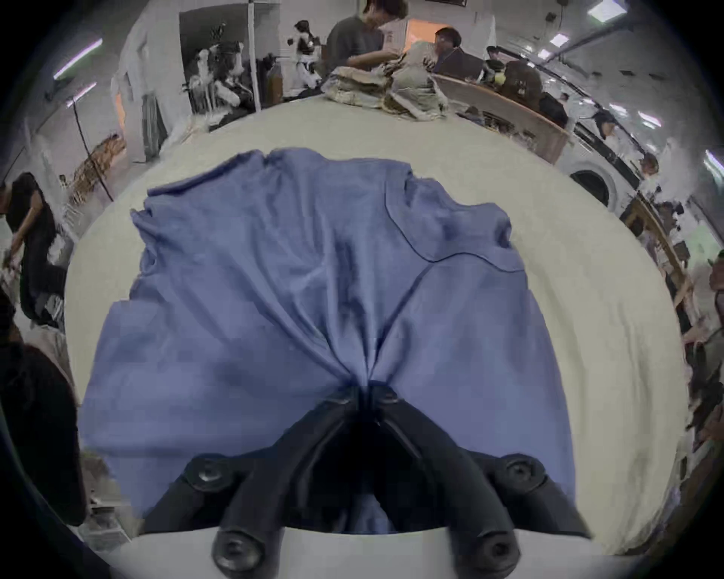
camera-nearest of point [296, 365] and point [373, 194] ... Point [296, 365]
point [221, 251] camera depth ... 12.9 cm
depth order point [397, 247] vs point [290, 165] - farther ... Point [290, 165]
